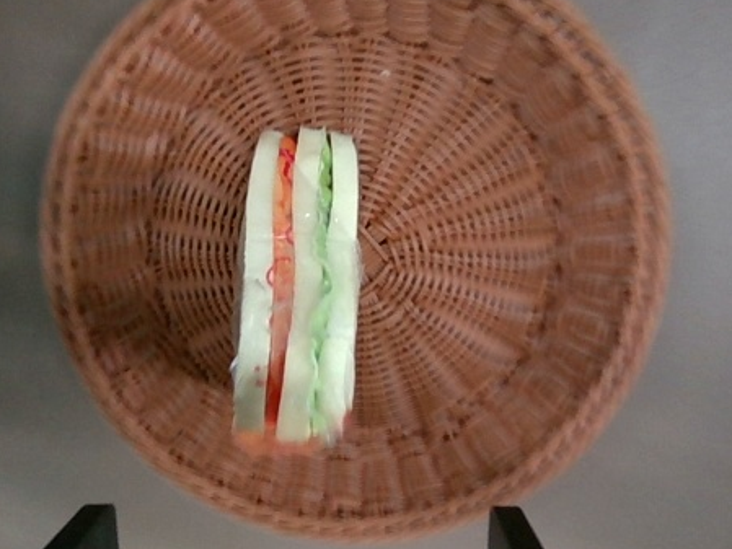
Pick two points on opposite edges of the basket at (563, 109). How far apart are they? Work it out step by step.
Real size ≈ 28.8 cm
Edge pixels: (63, 332), (649, 131)
Apparent size = √((649 - 63)² + (332 - 131)²) = 620 px
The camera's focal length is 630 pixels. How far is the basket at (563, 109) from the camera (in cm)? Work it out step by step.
Distance = focal length · real size / apparent size = 630 · 28.8 / 620 = 29.3 cm
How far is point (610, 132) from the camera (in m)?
0.277
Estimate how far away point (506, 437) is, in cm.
33.6
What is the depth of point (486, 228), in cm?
32.5
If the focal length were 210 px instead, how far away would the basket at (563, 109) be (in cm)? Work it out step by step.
Distance = focal length · real size / apparent size = 210 · 28.8 / 620 = 9.8 cm
